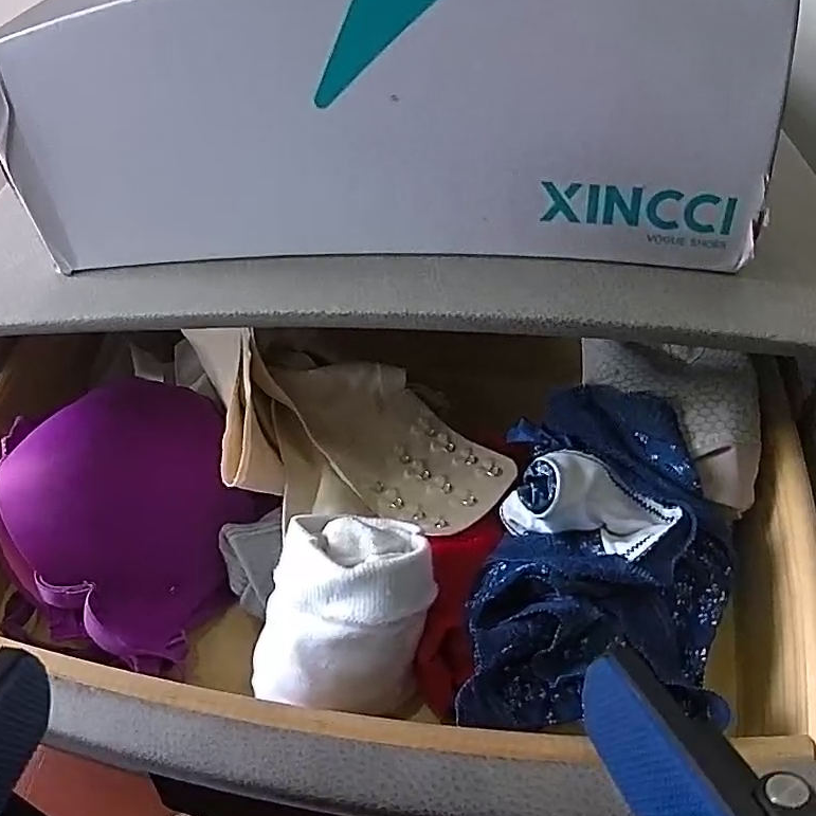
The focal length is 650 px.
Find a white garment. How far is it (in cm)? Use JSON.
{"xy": [351, 598], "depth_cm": 22.5}
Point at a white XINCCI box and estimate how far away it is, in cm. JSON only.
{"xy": [398, 73], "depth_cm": 17.7}
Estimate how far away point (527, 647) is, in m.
0.210
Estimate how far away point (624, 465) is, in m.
0.248
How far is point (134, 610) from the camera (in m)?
0.292
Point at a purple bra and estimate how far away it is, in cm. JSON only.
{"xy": [110, 503], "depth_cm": 29.0}
